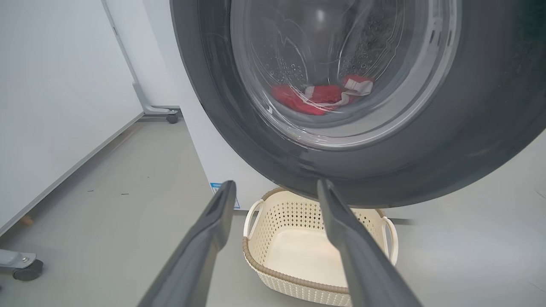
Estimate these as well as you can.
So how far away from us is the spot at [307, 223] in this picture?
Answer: Approximately 54.0 centimetres.
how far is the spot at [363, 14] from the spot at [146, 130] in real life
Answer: Around 101.8 centimetres.
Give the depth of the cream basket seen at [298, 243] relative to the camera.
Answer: Around 53.0 centimetres.
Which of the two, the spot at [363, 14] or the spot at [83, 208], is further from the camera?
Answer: That's the spot at [83, 208].
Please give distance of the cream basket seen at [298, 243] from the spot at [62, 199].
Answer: That's roughly 80.6 centimetres.
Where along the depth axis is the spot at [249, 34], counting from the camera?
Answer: Maybe 32.7 centimetres.
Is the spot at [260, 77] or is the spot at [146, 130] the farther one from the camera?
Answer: Farther: the spot at [146, 130]
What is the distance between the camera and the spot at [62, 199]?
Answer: 68.0 centimetres from the camera.
